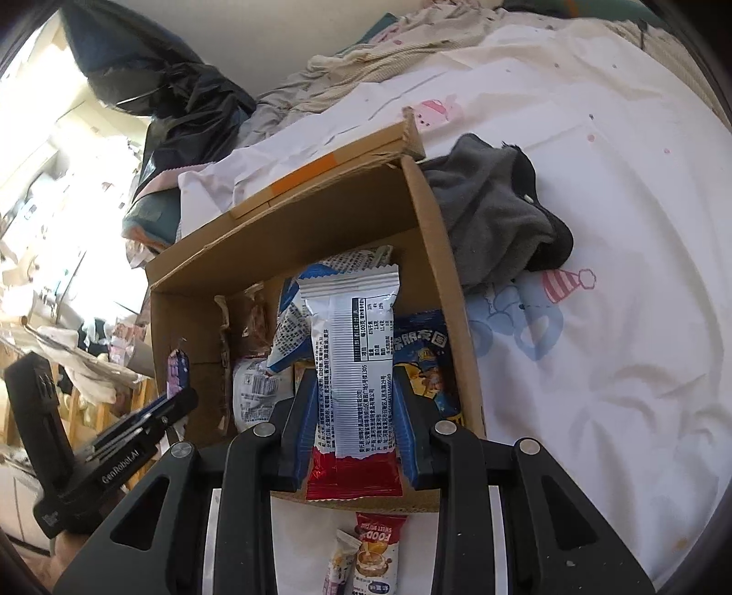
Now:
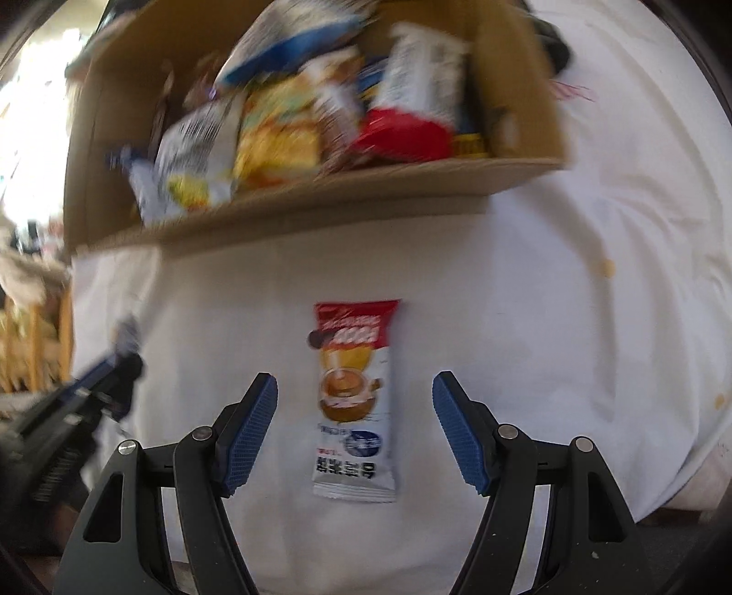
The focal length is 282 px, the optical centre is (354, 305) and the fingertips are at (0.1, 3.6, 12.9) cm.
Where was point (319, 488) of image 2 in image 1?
out of view
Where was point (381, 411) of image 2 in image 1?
[390, 573]
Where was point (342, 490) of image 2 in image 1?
out of view
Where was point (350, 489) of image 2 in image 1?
out of view
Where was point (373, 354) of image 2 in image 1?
[387, 546]
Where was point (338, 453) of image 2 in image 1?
[364, 590]
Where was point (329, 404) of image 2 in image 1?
[361, 567]
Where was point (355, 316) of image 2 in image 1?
[378, 526]
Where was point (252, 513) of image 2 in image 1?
out of view
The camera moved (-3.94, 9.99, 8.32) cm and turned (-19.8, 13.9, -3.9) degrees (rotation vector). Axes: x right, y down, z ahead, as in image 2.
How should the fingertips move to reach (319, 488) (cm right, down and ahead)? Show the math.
Same point in image 1: out of view, so can't triangulate
Depth: about 12.3 cm
Right of the camera: about -1.8 cm
Down from the camera: about 9.5 cm
Offset = (right, down, depth) - fingertips = (-1.8, 9.5, 12.3) - (0.1, 3.6, 12.9) = (-1.9, 5.9, -0.6) cm
Between the fingers? no
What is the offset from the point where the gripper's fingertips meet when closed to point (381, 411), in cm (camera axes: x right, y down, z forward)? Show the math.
Same point in image 1: (390, 573)
Lens distortion: too large to triangulate
Depth: about 12.2 cm
Right of the camera: about 1.2 cm
Down from the camera: about 4.9 cm
Offset = (right, down, depth) - fingertips = (1.2, 4.9, 12.2) - (0.1, 3.6, 12.9) = (1.1, 1.3, -0.7) cm
Between the fingers? yes
